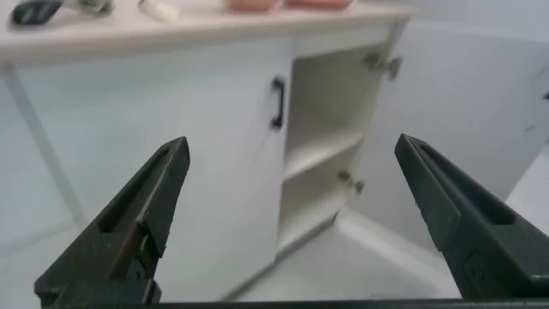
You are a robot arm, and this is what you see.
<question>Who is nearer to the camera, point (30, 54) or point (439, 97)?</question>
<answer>point (30, 54)</answer>
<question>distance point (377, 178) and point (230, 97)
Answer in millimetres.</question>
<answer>roughly 627 mm</answer>
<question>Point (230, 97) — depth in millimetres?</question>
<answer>roughly 450 mm</answer>
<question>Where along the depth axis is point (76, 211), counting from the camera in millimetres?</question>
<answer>roughly 375 mm</answer>
